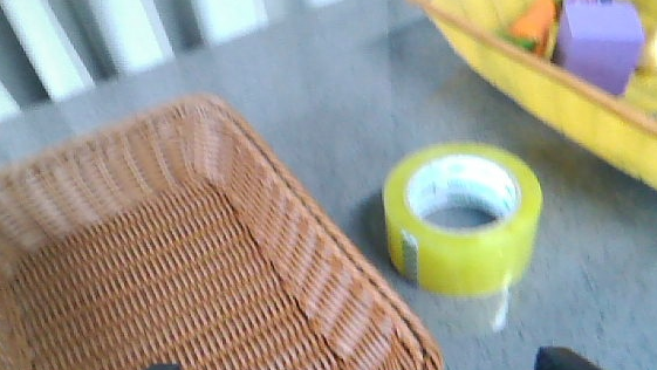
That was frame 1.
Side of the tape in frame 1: right.
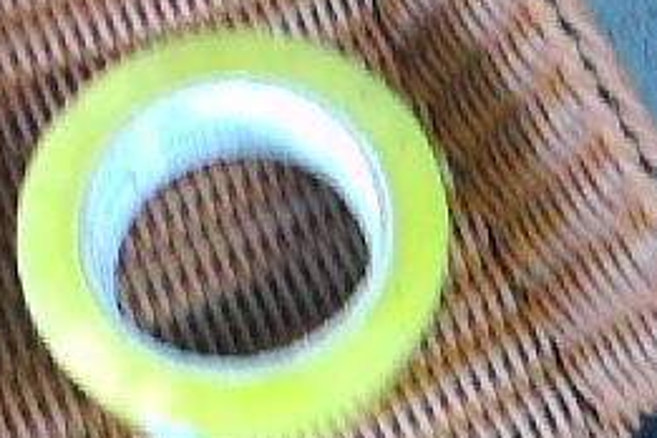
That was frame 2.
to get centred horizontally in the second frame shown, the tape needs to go right.
